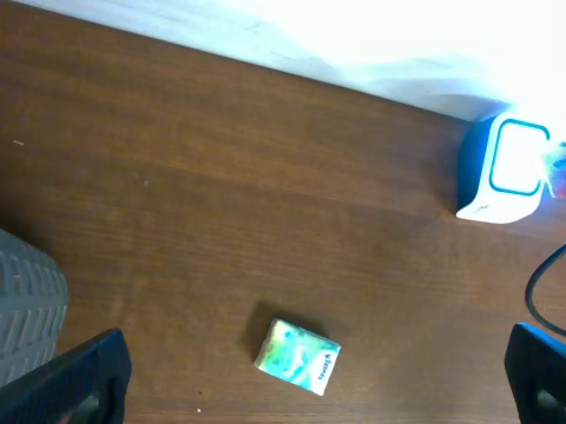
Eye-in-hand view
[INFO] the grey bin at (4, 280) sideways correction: left 0.185 m
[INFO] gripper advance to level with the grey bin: 0.110 m
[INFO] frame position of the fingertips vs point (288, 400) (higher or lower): higher
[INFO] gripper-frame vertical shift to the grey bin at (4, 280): down 0.061 m
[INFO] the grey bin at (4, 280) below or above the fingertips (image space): above
